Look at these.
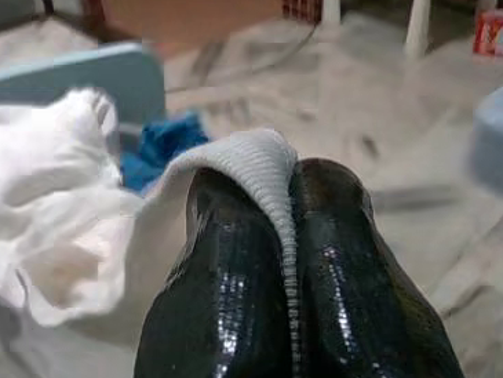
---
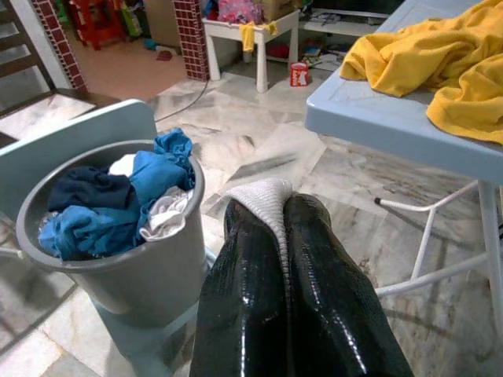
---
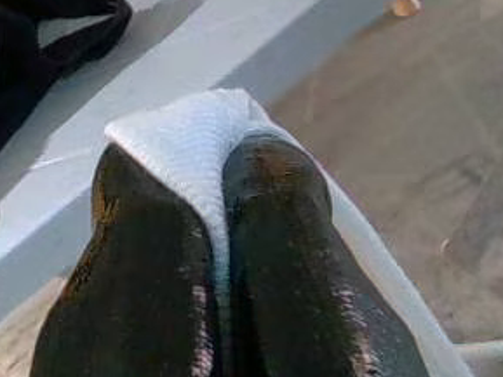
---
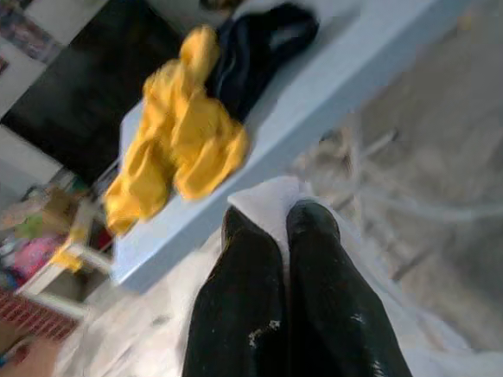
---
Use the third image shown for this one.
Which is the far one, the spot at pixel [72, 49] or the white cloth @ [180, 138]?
the spot at pixel [72, 49]
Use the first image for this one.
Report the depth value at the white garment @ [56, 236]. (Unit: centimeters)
33.1 cm
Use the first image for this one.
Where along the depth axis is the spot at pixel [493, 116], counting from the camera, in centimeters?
32.6 cm
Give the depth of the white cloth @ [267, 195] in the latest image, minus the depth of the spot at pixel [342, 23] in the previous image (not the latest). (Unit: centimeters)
-44.3 cm
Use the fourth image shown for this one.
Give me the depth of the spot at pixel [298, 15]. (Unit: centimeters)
54.9 cm
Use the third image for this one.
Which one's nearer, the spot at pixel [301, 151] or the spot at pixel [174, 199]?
the spot at pixel [174, 199]
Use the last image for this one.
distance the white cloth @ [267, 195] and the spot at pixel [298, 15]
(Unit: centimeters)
53.4 cm
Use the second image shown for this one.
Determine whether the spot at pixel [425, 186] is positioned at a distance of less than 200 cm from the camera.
yes
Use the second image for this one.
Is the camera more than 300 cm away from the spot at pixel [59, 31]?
no
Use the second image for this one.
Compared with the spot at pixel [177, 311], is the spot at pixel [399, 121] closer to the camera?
yes
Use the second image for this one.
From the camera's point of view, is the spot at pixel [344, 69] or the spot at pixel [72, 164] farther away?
the spot at pixel [72, 164]
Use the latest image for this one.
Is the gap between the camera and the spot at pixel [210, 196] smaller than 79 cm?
yes
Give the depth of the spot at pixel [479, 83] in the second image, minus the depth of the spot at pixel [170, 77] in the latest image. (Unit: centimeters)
-16.3 cm
